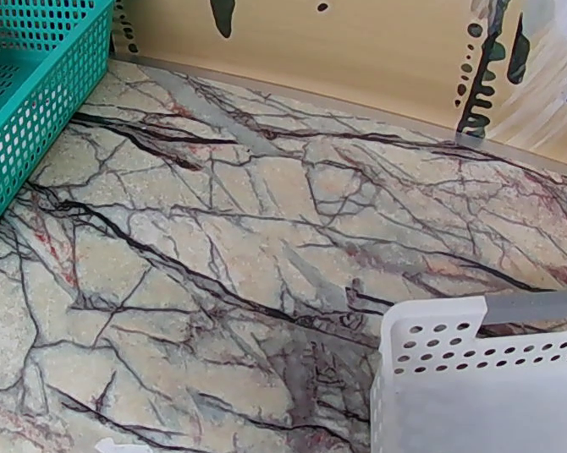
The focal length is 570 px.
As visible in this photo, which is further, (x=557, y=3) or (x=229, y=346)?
(x=557, y=3)

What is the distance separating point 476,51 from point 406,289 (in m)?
0.232

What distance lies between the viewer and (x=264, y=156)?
0.498m

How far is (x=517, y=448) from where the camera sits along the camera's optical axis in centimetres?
32.6

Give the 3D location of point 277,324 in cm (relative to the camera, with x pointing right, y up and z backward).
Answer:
(-0.3, -6.7, -39.1)

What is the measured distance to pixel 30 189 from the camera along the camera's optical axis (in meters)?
0.464

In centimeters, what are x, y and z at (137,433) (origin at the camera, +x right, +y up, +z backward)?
(-8.7, -13.2, -33.3)

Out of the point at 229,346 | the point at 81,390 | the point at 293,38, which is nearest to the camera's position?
the point at 81,390

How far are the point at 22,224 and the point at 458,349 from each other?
0.349 meters

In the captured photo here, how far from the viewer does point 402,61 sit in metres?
0.521

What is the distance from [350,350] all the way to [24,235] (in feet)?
0.892

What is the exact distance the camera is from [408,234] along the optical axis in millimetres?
446

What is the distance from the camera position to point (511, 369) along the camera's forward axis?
0.350 metres

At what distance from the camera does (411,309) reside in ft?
0.996

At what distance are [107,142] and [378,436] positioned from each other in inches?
14.06

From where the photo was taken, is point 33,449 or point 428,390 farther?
point 428,390

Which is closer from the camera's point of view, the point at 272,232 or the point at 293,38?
the point at 272,232

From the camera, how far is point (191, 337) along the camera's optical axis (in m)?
0.381

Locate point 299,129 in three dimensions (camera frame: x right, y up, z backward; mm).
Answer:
(15, 89, -524)

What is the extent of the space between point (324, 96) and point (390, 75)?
0.248 ft

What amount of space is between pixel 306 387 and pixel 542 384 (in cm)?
16.9

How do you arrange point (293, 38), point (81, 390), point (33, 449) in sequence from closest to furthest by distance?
point (33, 449), point (81, 390), point (293, 38)

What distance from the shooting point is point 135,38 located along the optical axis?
60.9 cm
